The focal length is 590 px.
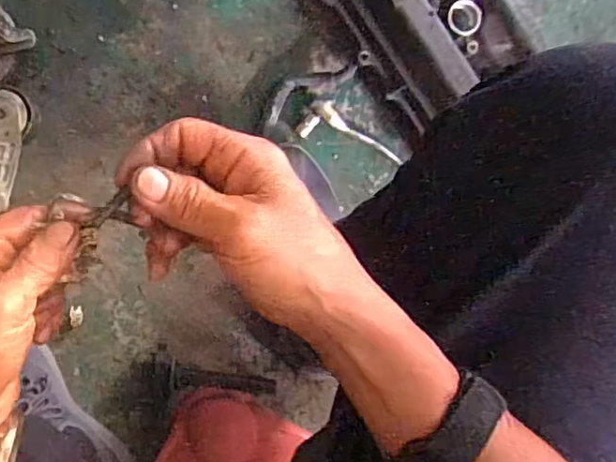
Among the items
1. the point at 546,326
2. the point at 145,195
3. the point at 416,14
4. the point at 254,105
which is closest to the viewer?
the point at 145,195

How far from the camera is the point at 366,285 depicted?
11.63 inches

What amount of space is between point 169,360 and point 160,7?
0.411 metres

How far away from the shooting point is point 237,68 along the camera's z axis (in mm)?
695

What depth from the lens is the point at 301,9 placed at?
2.260 feet

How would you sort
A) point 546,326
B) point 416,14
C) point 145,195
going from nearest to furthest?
1. point 145,195
2. point 546,326
3. point 416,14

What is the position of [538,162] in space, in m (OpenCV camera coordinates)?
(0.128, -0.041, 0.385)

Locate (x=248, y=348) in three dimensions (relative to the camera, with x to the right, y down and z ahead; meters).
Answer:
(-0.071, 0.128, 0.654)

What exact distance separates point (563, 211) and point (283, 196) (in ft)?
0.601

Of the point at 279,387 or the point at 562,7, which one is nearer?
the point at 279,387

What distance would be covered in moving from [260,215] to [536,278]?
0.201 m

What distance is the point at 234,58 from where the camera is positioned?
0.691 meters

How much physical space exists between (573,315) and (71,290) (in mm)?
493

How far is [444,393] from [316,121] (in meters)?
0.446

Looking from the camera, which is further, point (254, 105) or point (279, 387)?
point (254, 105)

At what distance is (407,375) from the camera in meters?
0.300

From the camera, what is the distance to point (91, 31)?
0.638m

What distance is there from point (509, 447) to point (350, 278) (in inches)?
4.46

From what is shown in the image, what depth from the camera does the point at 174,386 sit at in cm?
66.1

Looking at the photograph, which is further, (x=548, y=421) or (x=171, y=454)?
(x=171, y=454)

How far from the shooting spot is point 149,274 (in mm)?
657

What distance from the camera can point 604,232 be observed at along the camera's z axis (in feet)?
1.160

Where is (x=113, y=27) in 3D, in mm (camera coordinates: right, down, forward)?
(-228, -239, 647)
